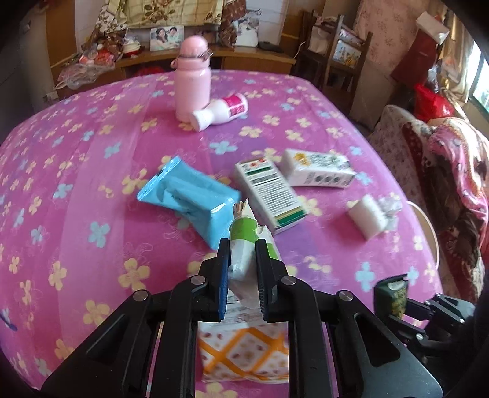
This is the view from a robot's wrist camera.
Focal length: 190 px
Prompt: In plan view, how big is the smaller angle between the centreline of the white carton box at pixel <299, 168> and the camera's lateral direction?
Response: 5 degrees

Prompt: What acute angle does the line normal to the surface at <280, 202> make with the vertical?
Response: 1 degree

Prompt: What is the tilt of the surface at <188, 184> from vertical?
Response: 72 degrees

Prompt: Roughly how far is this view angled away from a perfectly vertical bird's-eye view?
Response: 36 degrees

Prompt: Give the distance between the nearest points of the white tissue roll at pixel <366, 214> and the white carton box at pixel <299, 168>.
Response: 40 mm

